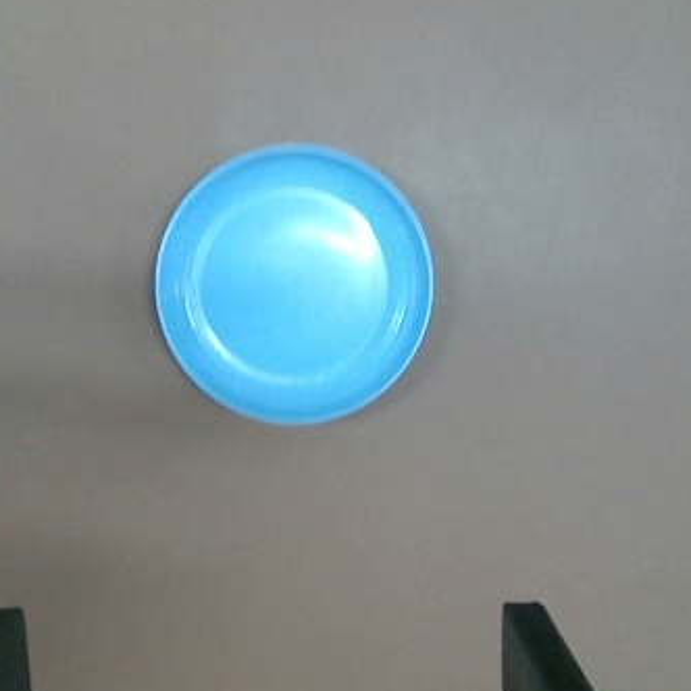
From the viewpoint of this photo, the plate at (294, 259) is 0.586 m away.
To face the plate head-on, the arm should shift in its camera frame up.
